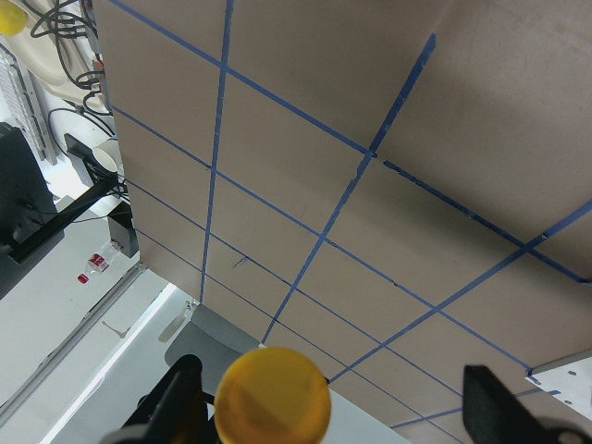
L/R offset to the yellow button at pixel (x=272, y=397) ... left: 0.8 inches
